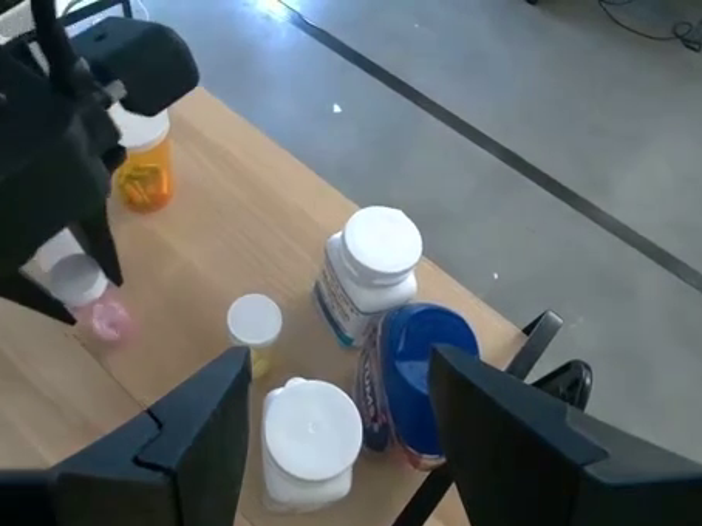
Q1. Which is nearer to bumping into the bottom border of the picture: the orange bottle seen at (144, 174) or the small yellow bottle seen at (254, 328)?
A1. the small yellow bottle

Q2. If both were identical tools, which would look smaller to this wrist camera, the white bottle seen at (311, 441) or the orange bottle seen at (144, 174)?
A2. the orange bottle

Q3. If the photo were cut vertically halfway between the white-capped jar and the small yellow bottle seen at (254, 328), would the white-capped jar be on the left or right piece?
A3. right

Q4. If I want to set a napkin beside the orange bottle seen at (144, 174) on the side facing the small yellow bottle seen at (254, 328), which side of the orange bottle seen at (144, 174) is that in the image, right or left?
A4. right

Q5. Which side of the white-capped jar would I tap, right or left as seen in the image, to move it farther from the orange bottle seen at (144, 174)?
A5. left

